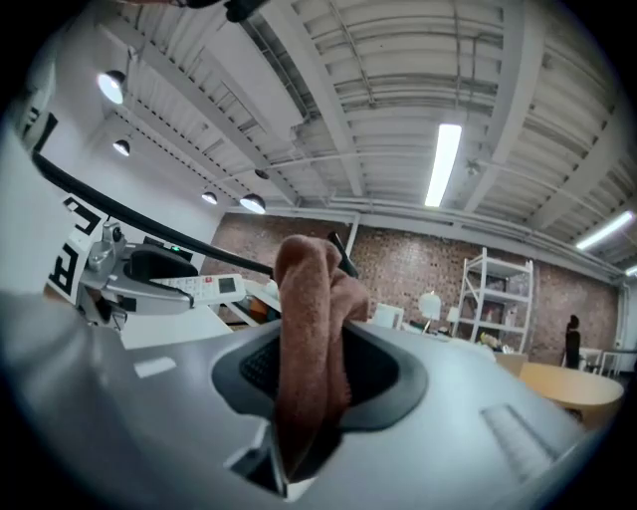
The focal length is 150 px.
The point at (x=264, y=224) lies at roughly 4.32 m from the camera.
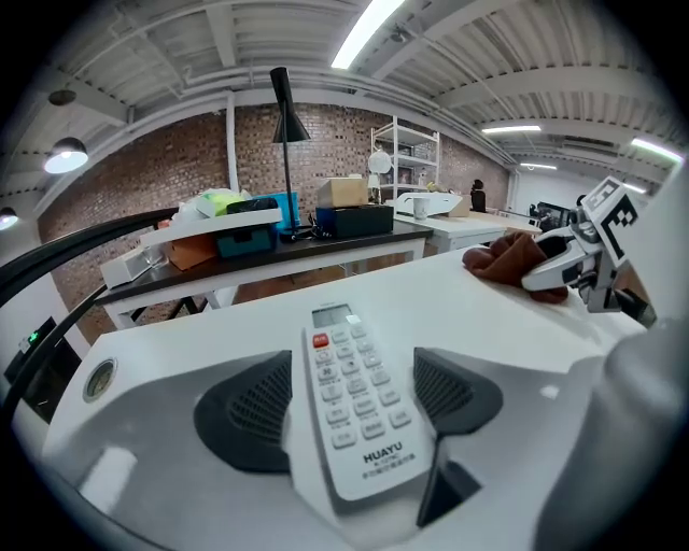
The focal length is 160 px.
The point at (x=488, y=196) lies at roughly 4.02 m from the camera.
